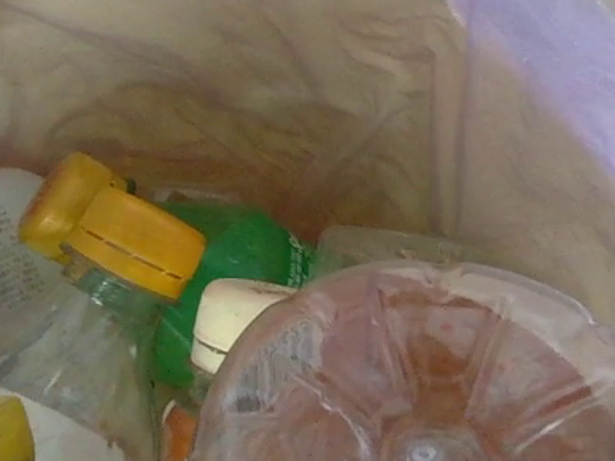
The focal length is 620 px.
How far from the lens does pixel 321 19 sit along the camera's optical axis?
15.3 cm

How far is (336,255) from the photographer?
0.159 metres

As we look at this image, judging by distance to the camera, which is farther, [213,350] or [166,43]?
[166,43]

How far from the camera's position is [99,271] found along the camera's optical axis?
0.488ft

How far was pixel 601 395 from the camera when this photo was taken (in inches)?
3.03

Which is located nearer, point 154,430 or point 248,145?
point 154,430

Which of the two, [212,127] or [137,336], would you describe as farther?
[212,127]

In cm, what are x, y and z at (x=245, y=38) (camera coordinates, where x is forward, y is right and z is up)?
(16.9, -1.7, 5.4)

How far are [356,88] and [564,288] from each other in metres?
0.077

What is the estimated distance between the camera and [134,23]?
0.531 ft

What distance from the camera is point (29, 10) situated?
14.9cm

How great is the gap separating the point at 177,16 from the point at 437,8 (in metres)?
0.070

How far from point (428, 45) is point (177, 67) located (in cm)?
7.9

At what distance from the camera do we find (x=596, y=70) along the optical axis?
0.113 m

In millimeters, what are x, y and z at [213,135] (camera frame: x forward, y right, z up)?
(219, -33, 34)

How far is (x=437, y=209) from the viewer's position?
192mm

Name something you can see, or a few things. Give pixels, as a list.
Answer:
- brownish bottle [444, 415]
